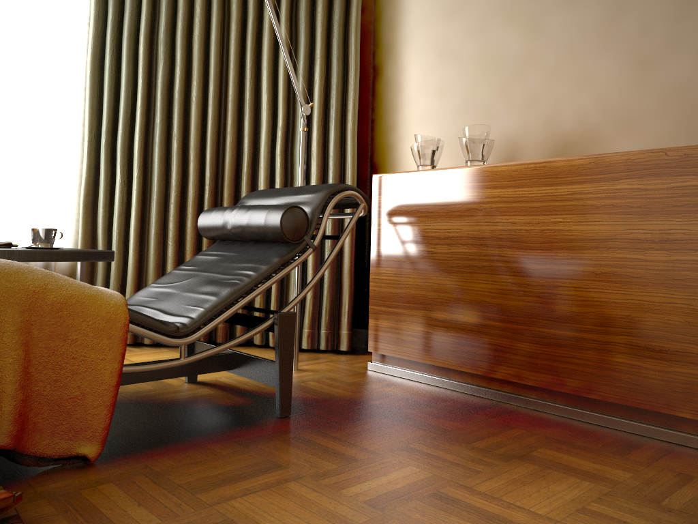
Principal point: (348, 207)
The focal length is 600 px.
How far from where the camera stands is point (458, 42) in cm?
304

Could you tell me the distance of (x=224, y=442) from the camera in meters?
1.71

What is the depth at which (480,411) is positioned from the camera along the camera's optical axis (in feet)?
6.91

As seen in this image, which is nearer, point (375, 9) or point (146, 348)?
point (146, 348)

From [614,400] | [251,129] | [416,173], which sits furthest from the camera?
[251,129]

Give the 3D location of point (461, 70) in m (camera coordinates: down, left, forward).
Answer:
(-0.68, -0.56, 3.01)

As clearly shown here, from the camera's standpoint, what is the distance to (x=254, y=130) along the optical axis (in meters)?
3.32

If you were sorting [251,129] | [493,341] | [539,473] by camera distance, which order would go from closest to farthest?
[539,473] < [493,341] < [251,129]

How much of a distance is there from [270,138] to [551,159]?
164cm

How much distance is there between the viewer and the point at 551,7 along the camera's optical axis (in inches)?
105

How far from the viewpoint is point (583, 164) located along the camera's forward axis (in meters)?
2.06

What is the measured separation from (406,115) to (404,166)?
27 cm

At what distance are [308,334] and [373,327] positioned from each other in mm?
524

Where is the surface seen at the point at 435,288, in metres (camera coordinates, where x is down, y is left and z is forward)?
(0.34, -0.36, 2.49)

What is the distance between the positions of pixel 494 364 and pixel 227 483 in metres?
1.19

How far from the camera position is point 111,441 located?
1.69m

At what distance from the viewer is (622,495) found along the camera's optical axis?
1413mm

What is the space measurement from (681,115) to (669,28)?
346mm

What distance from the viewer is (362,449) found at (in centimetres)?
168

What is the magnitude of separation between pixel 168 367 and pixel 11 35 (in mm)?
2316

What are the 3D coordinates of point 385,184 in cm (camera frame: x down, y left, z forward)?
(-11, -17, 273)

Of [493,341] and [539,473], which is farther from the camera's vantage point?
[493,341]
